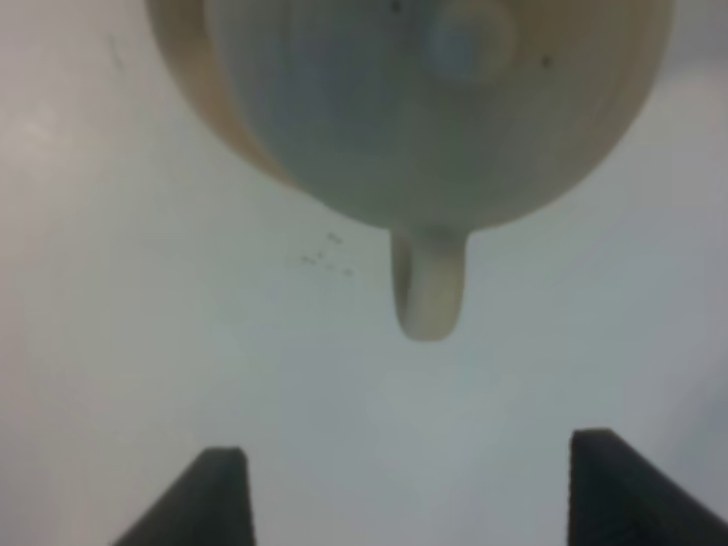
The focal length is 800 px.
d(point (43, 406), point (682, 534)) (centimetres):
20
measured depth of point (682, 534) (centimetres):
9
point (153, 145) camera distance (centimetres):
20
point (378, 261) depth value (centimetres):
22
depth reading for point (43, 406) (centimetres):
24
